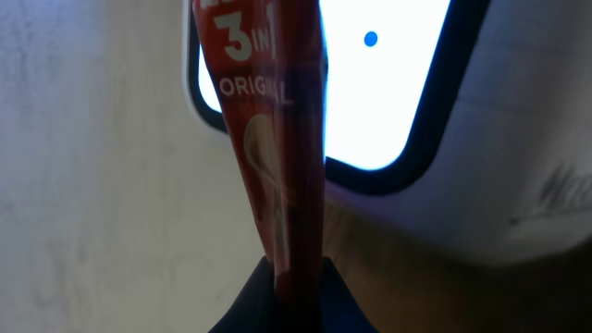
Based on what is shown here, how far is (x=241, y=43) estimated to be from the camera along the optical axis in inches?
2.54

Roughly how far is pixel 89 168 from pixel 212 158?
2.46 inches

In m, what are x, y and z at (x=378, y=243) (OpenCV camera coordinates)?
(0.043, 0.041, 0.161)

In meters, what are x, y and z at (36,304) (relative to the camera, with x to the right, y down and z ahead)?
(-0.155, 0.081, 0.176)

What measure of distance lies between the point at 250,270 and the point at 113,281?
100 mm

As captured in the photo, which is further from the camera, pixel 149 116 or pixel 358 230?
pixel 358 230

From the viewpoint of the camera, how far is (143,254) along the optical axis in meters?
0.195

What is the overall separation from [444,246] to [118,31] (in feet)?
0.487

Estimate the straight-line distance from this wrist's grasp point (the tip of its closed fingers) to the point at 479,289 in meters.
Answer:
0.078

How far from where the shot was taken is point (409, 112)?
0.062 metres

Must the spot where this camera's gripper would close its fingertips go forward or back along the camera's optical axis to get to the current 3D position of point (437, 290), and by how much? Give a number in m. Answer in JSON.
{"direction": "forward", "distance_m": 0.039}

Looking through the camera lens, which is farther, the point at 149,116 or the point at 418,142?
the point at 149,116

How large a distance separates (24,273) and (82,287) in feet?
0.105

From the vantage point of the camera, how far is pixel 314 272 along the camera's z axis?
0.075 metres

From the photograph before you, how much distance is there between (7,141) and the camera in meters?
0.130

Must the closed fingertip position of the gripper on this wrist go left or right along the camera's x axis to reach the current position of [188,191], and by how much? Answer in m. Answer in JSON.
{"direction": "left", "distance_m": 0.067}

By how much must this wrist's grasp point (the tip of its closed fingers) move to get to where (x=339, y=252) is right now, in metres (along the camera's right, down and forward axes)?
(0.026, 0.020, 0.093)

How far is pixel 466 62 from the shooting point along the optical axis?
55mm

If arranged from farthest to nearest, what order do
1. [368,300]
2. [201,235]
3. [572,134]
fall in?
[201,235], [368,300], [572,134]

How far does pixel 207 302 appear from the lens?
249 millimetres

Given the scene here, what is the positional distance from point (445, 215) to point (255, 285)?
4.8 cm

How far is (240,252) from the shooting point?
0.235 meters

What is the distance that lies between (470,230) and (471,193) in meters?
0.010

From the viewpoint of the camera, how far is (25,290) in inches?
6.63

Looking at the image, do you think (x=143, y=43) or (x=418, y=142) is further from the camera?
(x=143, y=43)

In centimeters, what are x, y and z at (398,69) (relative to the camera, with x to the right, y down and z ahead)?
(2.1, -2.0, 6.2)

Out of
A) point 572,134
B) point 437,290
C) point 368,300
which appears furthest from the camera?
point 368,300
